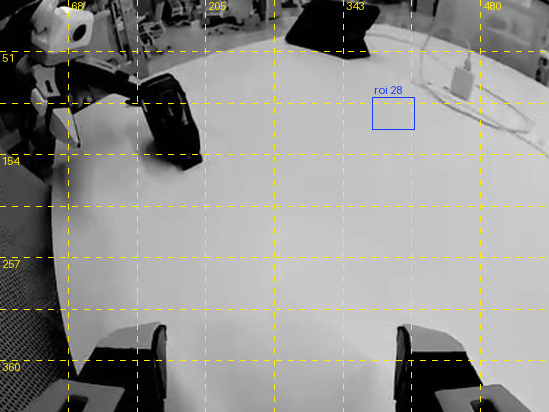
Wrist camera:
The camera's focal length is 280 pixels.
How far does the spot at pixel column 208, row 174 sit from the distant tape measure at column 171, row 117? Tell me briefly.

Just about 7 cm.

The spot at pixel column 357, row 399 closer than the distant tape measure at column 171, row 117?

Yes.

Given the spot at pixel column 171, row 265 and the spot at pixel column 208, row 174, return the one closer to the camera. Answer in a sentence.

The spot at pixel column 171, row 265 is nearer.

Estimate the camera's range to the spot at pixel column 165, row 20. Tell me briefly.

Approximately 398 cm.

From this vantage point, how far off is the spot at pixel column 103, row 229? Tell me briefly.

Estimated at 23 cm.

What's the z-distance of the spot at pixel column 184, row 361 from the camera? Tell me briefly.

Maybe 15 cm.

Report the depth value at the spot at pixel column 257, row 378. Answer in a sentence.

It's about 14 cm away.

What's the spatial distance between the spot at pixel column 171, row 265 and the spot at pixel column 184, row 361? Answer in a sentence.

I get 8 cm.

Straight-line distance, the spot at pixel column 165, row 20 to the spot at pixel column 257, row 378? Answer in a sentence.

I get 554 cm.

